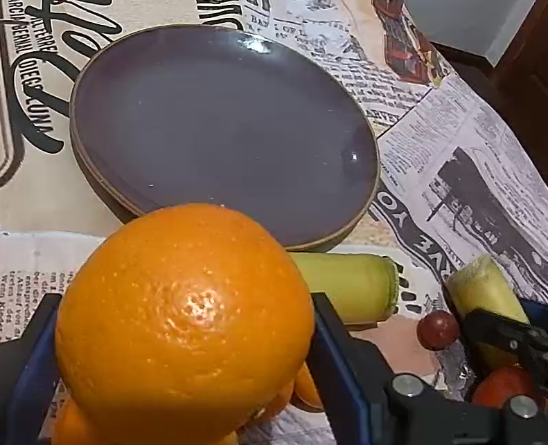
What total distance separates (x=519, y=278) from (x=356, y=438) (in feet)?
0.923

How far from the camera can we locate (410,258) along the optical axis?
263mm

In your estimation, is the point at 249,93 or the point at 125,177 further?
the point at 249,93

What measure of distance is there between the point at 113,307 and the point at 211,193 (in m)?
0.155

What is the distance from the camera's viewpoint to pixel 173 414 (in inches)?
3.07

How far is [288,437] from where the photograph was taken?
0.168 m

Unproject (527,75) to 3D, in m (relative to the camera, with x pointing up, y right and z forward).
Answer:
(0.687, 1.324, 1.789)

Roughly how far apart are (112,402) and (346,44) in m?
0.408

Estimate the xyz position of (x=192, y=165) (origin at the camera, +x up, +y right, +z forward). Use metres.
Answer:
(0.032, -0.046, 0.237)

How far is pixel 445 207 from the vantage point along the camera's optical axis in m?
0.306

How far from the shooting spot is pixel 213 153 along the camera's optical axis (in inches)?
9.79

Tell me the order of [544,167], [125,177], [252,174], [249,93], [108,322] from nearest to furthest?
[108,322] < [125,177] < [252,174] < [249,93] < [544,167]

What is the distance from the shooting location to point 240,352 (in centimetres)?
8.2

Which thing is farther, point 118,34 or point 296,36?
point 296,36

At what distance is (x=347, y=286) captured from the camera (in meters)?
0.193

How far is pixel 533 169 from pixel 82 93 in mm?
454

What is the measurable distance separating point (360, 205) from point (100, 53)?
18.8 centimetres

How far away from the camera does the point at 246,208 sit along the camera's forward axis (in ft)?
0.757

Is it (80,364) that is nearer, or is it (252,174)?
(80,364)

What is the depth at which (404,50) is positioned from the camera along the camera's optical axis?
0.427 meters

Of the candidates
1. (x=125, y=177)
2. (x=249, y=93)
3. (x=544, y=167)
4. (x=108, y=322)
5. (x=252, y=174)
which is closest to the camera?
(x=108, y=322)

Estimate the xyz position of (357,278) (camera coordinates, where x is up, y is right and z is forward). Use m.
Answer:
(-0.026, 0.040, 0.196)

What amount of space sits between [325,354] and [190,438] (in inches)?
1.41
